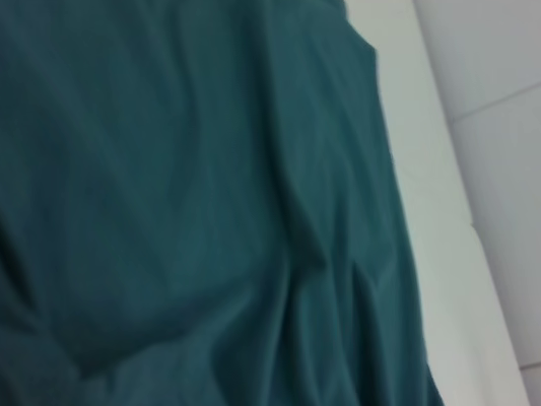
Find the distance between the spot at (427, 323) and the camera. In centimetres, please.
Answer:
Roughly 56.1 centimetres.
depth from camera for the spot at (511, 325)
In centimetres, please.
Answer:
Maybe 84.4 centimetres.
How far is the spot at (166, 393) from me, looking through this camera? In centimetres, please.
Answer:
24.5 centimetres or so.
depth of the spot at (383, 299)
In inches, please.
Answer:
Estimated at 18.1 inches.
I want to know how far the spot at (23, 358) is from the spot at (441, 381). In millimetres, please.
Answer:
It comes to 419 millimetres.
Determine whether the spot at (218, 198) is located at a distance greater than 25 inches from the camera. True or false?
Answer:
False
